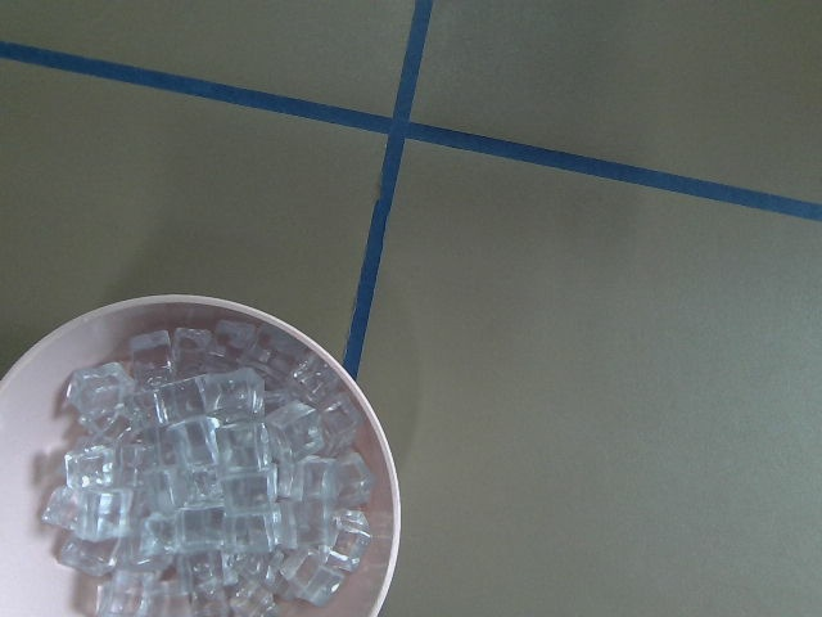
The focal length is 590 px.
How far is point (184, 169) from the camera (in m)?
0.36
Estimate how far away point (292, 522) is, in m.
0.31
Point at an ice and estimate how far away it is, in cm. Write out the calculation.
Location: (149, 347)
Opposite edges: (148, 333), (154, 386)
Span in the image = √((154 − 148)² + (386 − 333)²) = 53 px
Actual span ≈ 2.8 cm
Depth = focal length × actual span / span in the image = 590 × 2.8 / 53 = 31.2 cm
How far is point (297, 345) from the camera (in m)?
0.30
